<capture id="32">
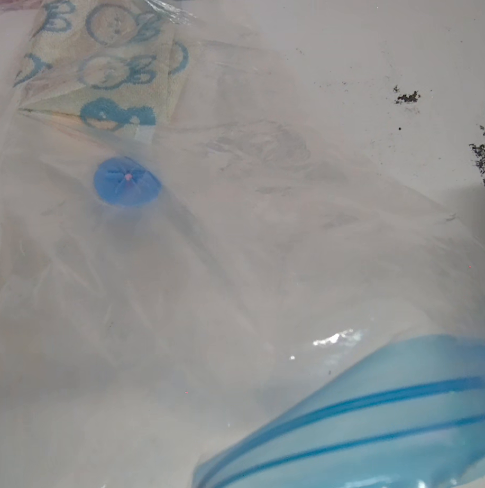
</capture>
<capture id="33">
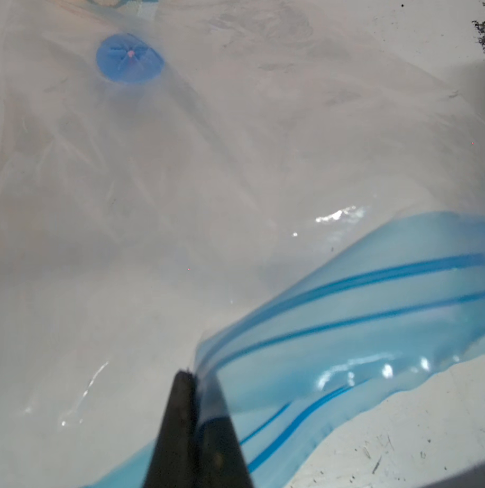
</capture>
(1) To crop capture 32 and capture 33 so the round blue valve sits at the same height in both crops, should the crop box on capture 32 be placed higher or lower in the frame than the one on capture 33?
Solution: lower
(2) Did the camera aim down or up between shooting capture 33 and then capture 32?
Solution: up
